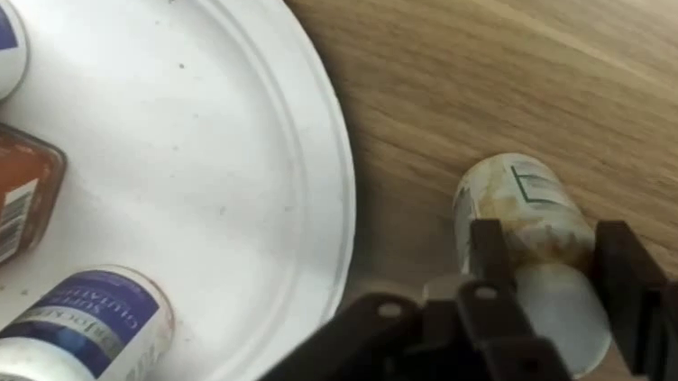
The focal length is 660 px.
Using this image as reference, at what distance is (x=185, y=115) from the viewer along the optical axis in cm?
24.5

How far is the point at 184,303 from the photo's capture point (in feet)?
0.881

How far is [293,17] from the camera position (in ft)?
0.696

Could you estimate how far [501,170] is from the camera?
8.33 inches

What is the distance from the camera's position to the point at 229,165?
0.248m

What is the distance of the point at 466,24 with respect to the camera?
0.223 metres

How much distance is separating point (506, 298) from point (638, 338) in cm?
3.4

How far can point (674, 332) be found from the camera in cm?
11.0

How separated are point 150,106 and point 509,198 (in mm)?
134

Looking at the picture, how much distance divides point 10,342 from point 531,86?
184mm

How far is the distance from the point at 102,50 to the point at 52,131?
36mm

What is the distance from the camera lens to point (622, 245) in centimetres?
14.6

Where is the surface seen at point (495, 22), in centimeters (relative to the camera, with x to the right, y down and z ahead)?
(5.4, -5.8, 22.1)

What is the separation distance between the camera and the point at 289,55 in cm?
21.6

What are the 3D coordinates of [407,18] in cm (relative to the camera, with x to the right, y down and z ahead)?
(2.4, -5.9, 22.5)

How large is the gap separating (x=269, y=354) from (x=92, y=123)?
0.104 m

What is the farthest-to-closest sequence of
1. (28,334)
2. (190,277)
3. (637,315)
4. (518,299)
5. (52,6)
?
(190,277) → (52,6) → (28,334) → (518,299) → (637,315)

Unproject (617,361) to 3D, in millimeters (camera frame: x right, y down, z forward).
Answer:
(111, 69, 254)

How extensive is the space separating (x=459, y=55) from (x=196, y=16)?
0.296 ft

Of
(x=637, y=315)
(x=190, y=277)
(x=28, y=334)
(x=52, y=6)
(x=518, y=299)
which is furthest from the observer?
(x=190, y=277)

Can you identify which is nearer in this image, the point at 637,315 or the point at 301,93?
the point at 637,315

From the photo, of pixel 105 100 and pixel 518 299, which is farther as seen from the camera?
pixel 105 100

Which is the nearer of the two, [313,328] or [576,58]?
[576,58]
